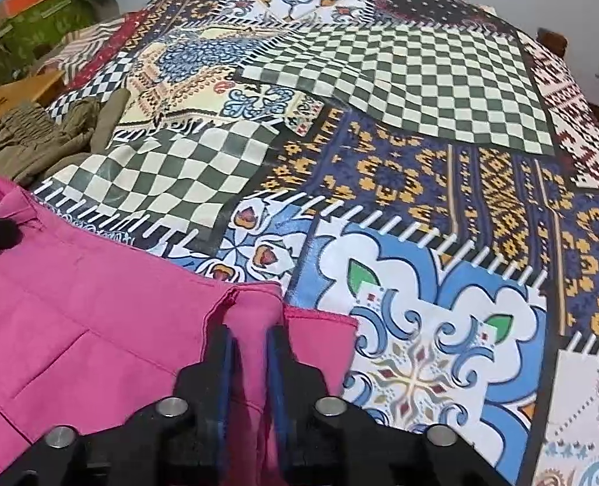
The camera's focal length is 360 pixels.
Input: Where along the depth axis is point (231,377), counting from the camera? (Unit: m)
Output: 0.092 m.
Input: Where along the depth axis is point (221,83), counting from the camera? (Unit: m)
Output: 0.262 m.
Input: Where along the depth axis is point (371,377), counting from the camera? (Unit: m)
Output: 0.147 m.
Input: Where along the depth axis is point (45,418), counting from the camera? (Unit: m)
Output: 0.097 m.
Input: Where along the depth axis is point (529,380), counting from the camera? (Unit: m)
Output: 0.137 m.
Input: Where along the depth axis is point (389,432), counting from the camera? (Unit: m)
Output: 0.070 m.
